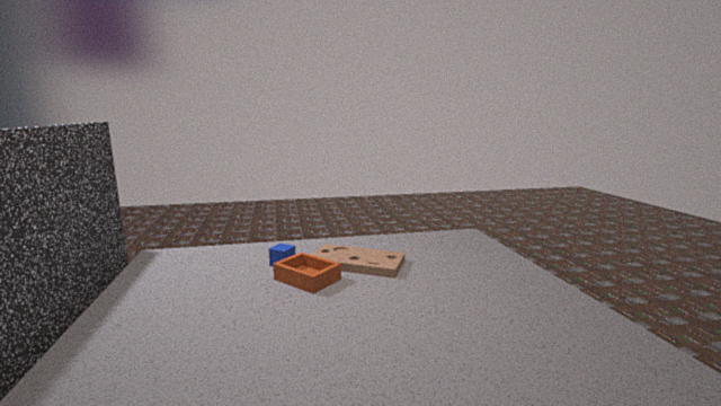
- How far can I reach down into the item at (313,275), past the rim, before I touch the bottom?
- 2.5 cm
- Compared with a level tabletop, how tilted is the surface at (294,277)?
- 89°
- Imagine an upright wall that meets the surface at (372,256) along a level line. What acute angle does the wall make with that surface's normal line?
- 0°
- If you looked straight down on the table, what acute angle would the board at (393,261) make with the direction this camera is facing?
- 72°
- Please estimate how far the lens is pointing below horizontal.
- 13°
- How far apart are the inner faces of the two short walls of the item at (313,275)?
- 8.7 cm
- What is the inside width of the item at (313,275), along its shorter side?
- 6.1 cm
